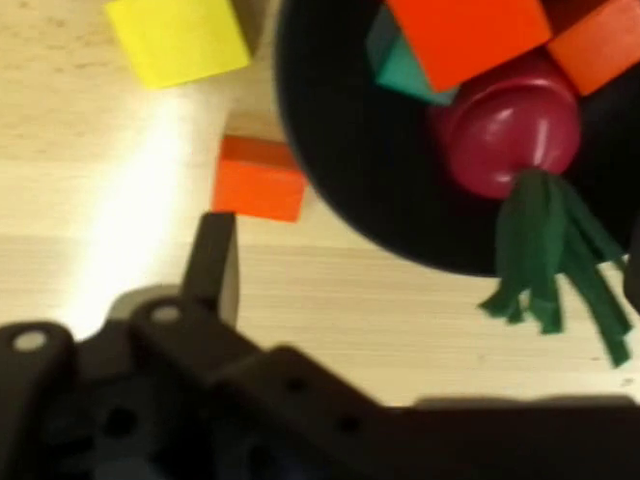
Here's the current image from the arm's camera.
depth to the point at (578,367) - 40.6 centimeters
the point at (524,60) vs the point at (288,455) farther - the point at (524,60)
foreground pick, the point at (449,193) vs the point at (374,372) - the point at (449,193)
the point at (551,415) camera range - 9.4 centimeters
the point at (260,258) depth - 34.3 centimeters
est. distance the point at (524,60) to the point at (260,258) - 16.2 centimeters
the point at (578,367) / the point at (449,193) distance - 18.2 centimeters
